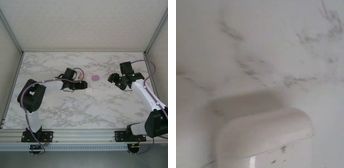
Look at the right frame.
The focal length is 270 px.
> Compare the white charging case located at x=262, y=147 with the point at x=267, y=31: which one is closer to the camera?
white charging case located at x=262, y=147
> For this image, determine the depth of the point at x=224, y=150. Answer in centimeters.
12
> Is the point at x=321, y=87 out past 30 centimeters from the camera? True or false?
false
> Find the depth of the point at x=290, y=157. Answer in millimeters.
132
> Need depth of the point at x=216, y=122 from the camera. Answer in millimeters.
127
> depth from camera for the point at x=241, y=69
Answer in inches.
5
